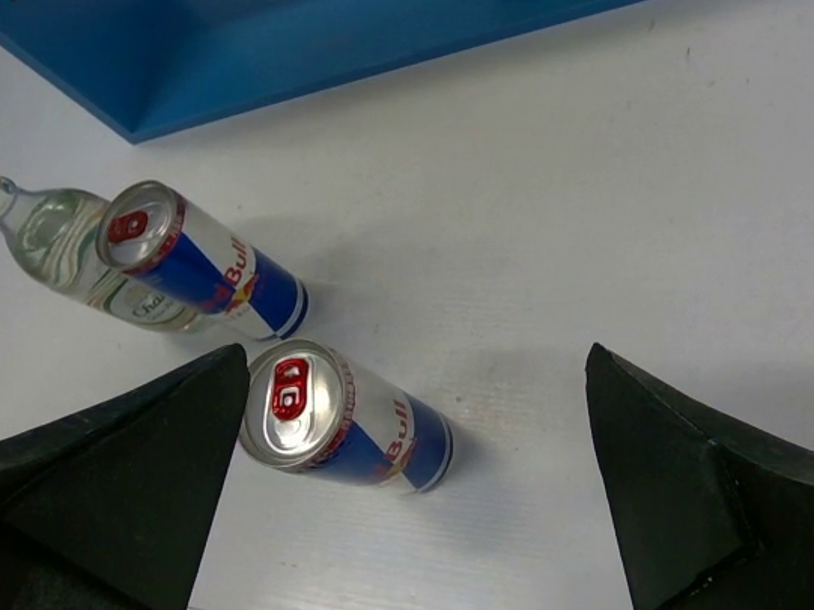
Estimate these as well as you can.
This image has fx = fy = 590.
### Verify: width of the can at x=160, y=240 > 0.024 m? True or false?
true

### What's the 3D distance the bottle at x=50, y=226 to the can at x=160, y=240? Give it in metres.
Approximately 0.088 m.

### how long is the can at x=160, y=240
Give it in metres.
It measures roughly 0.134 m.

